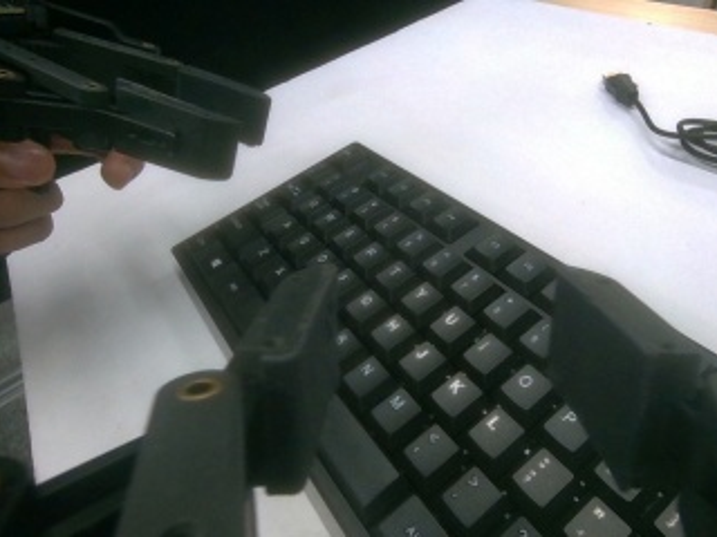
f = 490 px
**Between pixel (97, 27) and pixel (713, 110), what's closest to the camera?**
Pixel (97, 27) is nearer the lens.

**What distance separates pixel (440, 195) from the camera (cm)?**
It's 24.4 cm away.

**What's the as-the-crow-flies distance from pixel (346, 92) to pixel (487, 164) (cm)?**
Looks like 16.5 cm.

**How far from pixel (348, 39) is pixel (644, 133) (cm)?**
Roughly 33.6 cm.

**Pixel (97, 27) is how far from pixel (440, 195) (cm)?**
My estimate is 17.3 cm.

